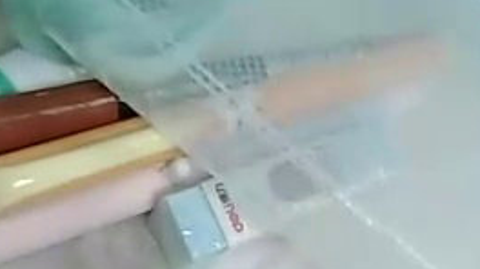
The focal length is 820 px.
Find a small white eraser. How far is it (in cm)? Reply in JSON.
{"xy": [206, 224], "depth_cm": 17.5}
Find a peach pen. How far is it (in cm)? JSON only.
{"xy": [311, 89], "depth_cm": 21.3}
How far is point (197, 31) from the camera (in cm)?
20.7
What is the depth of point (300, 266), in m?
0.193
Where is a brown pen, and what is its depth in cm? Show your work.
Pixel: (4, 124)
Endpoints: (5, 97), (20, 149)
Size in pixels = sqrt((20 - 5)^2 + (149 - 97)^2) = 54 px
Real size ≈ 1.1 cm
Distance = focal length * real size / size in pixels = 820 * 1.1 / 54 = 16.7 cm
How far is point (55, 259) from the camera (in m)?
0.174
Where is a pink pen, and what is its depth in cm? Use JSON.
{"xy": [4, 242], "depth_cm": 15.6}
